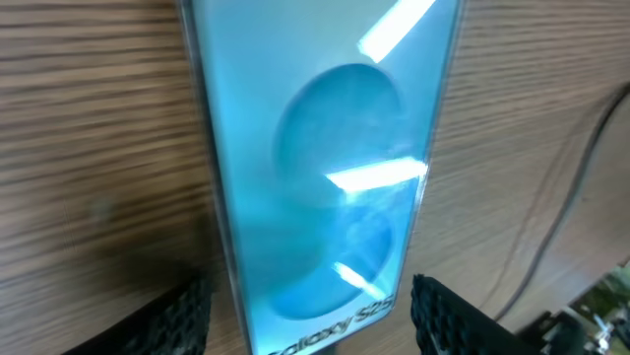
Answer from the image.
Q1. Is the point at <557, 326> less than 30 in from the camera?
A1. yes

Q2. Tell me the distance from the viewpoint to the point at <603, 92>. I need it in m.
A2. 0.181 m

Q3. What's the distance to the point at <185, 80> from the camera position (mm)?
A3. 67 mm

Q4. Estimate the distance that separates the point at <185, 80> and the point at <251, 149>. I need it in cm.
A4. 2.0 cm

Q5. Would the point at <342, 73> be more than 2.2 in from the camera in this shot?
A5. yes

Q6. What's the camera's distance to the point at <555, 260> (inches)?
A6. 12.6 in

